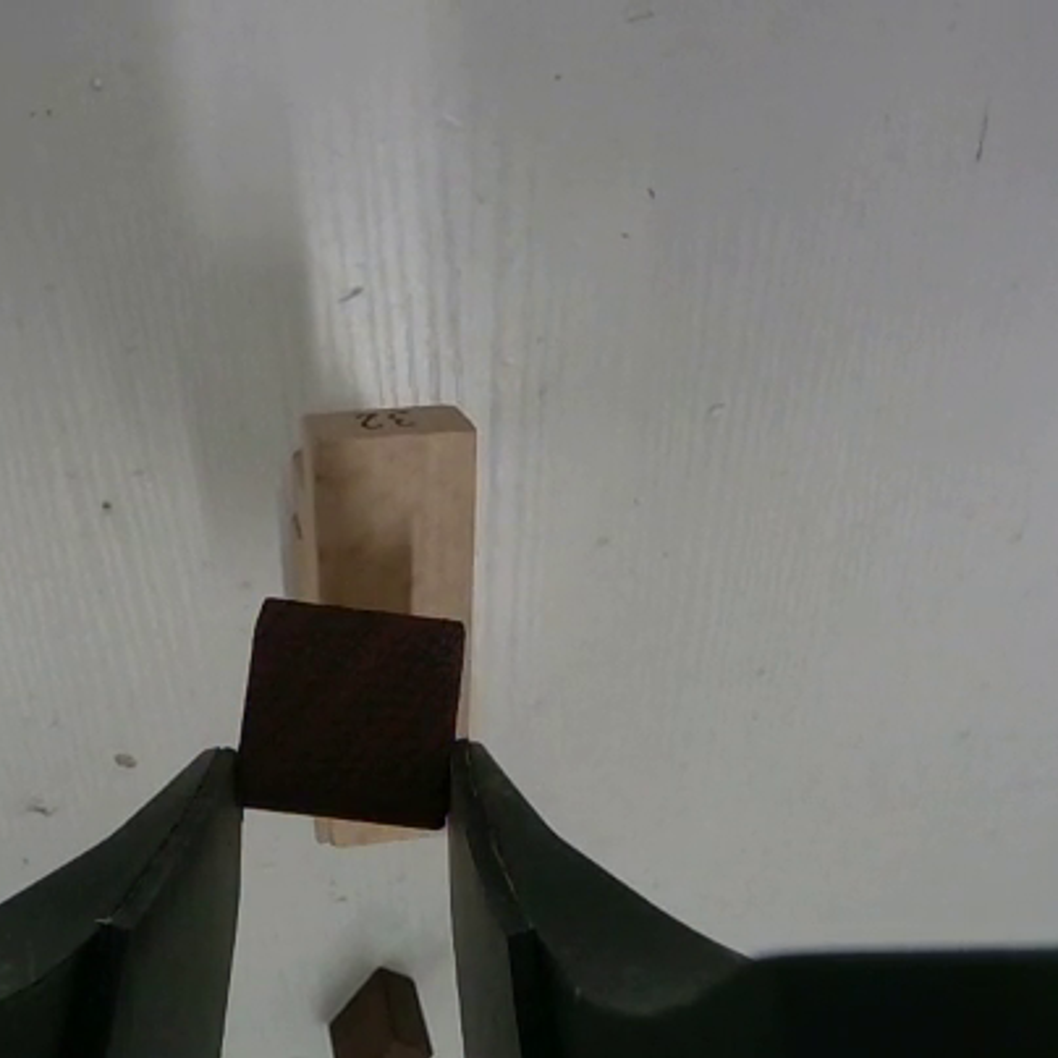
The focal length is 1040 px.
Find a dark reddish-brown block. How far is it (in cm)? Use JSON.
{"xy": [352, 708], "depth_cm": 14.5}
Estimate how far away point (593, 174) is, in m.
0.22
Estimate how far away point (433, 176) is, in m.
0.22
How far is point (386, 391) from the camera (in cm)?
23.6
